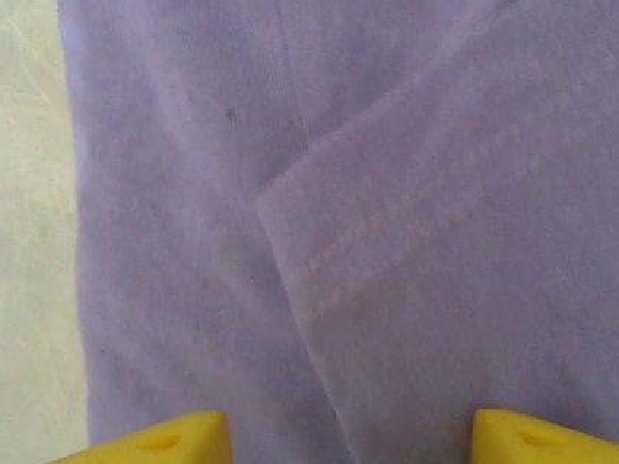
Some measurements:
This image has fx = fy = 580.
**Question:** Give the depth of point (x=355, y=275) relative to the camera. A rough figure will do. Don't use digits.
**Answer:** Eleven centimetres

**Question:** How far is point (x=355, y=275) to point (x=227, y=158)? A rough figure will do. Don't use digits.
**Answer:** Four centimetres

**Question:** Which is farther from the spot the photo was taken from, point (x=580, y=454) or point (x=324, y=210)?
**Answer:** Point (x=324, y=210)

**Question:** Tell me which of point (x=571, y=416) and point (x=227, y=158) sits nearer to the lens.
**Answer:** Point (x=571, y=416)

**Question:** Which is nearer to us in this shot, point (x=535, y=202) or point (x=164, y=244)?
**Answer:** Point (x=535, y=202)

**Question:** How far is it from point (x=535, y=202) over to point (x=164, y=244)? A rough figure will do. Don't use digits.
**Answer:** Eight centimetres

